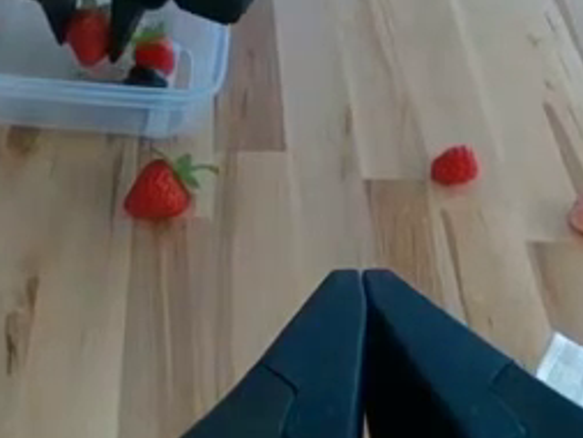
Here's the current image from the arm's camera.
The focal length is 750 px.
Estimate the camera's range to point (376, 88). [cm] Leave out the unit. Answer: 49.8
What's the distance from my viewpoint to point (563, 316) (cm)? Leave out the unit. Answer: 42.1
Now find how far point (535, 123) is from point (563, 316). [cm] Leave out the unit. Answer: 14.6
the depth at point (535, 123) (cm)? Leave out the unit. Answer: 50.3
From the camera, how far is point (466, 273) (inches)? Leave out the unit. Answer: 16.8
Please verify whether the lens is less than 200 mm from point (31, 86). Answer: no
